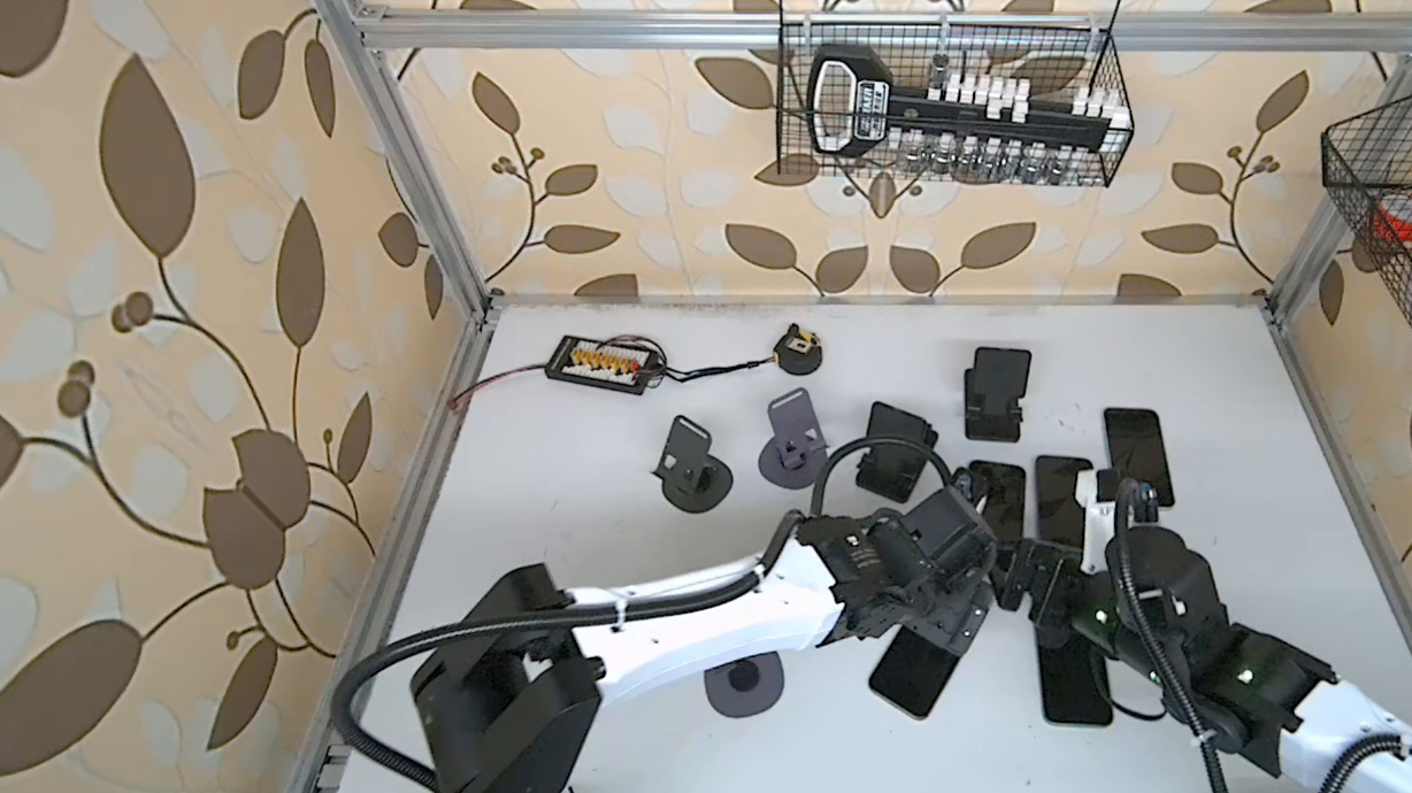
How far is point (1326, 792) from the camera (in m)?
0.511
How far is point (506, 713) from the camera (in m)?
0.441
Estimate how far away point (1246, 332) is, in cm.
121.5
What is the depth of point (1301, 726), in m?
0.542
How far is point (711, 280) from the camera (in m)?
1.254
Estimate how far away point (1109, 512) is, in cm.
101.0
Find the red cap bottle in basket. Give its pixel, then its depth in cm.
(1401, 215), 89.5 cm
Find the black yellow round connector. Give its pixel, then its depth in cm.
(793, 340), 114.4 cm
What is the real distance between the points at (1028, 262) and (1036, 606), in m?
0.634
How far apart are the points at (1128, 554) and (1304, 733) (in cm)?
14.9
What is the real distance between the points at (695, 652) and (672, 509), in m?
0.526
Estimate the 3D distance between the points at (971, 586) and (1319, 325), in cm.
78.4
